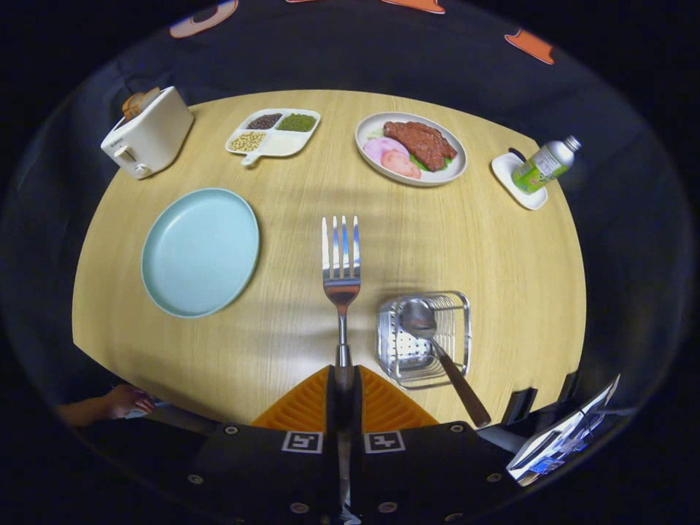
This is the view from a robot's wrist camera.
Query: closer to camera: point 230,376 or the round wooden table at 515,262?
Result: Point 230,376.
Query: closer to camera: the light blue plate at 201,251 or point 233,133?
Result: The light blue plate at 201,251.
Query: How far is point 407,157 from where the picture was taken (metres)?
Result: Approximately 0.357 m.
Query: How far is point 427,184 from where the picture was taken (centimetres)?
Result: Approximately 33.9 cm.
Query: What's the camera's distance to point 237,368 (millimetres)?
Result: Approximately 271 mm.
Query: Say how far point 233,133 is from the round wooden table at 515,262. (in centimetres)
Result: Approximately 58.1 cm.
